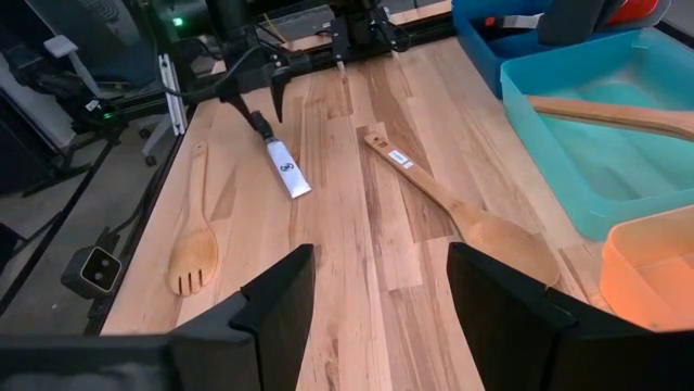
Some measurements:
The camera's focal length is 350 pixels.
left or right: which way should the wooden spoon at 490,232 move to be centred horizontally in the shot?
left
When the wooden spoon at 490,232 is moved to the pale wooden spatula at 670,124, does it go right or left in the photo?
right
In the picture, does the path from the pale wooden spatula at 670,124 to the wooden spoon at 490,232 go down or up?
down
